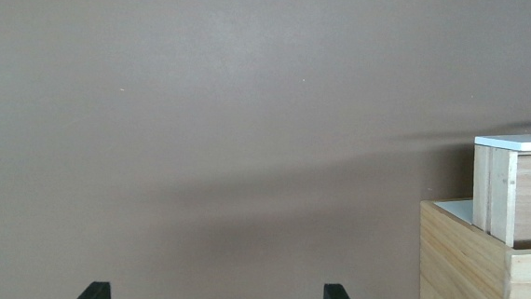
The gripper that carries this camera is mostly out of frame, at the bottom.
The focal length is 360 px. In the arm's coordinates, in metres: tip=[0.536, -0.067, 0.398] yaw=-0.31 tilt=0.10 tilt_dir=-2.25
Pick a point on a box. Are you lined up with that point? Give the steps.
Box: at (477, 281)
Going straight down, the gripper lands at: (243, 148)
Offset right in the image ≈ 0.286 m
Offset up in the image ≈ -0.145 m
Image right, in the arm's axes = (cos(yaw), sin(yaw)) = (cos(-0.31), sin(-0.31)) = (0.952, -0.305)
Image up, in the arm's axes = (-sin(yaw), cos(yaw)) = (0.305, 0.952)
Move = offset right × image right + offset up × image up = 0.286 × (0.952, -0.305) + (-0.145) × (0.305, 0.952) = (0.228, -0.225) m
Target = tip + move = (0.536, -0.067) + (0.228, -0.225) = (0.764, -0.292) m
Distance to move = √(0.228² + (-0.225)²) = 0.320 m
Lined up (within 0.02 m)? 0.320 ≥ 0.02, so no
